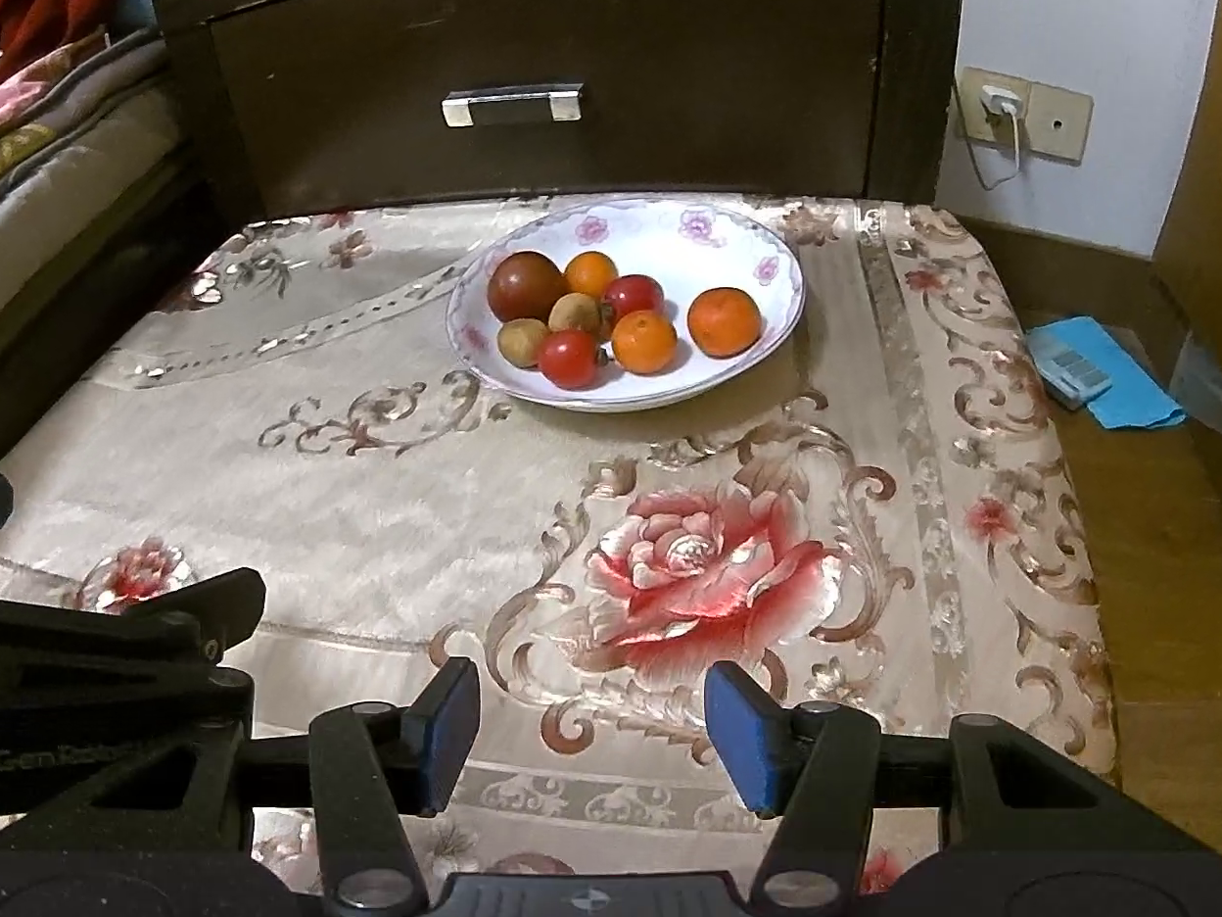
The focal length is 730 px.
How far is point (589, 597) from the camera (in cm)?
27.7
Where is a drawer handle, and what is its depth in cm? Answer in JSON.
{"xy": [513, 101], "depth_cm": 39.6}
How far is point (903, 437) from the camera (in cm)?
30.6
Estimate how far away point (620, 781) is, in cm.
22.8
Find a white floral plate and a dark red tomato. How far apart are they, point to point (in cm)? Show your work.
White floral plate: at (745, 250), depth ≈ 37.4 cm
Dark red tomato: at (526, 283), depth ≈ 34.6 cm
Difference in the image plane ≈ 12.0 cm
Depth difference = 37.4 - 34.6 = 2.8 cm
Straight-line distance = sqrt(difference in the image plane^2 + depth difference^2) = sqrt(12.0^2 + 2.8^2) = 12.3 cm
